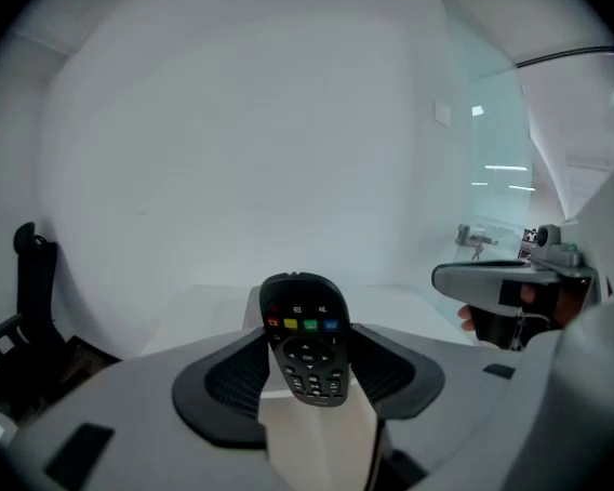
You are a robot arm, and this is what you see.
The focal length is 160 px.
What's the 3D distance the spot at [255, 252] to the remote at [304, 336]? 43.9 centimeters
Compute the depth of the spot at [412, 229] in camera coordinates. 52.8 centimeters
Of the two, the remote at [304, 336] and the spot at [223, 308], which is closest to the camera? the remote at [304, 336]
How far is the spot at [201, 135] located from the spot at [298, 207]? 35.4 centimeters
